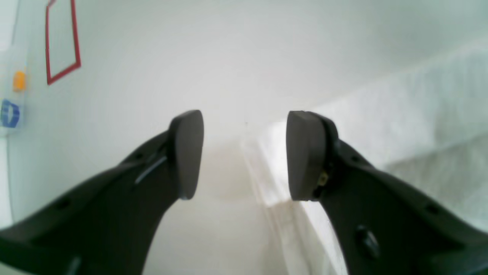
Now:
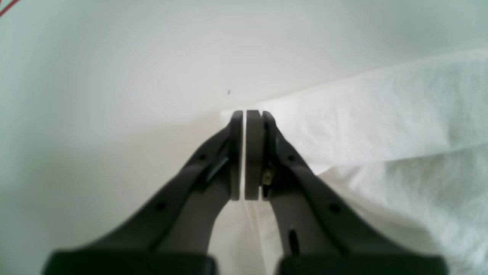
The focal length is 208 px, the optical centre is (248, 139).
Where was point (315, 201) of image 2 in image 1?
on the gripper
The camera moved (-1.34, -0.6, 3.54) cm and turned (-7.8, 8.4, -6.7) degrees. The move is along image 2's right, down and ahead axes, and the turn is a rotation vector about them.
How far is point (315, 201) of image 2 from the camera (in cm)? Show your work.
Same point in image 1: it moves with the camera, so can't triangulate
Depth: about 6.4 cm
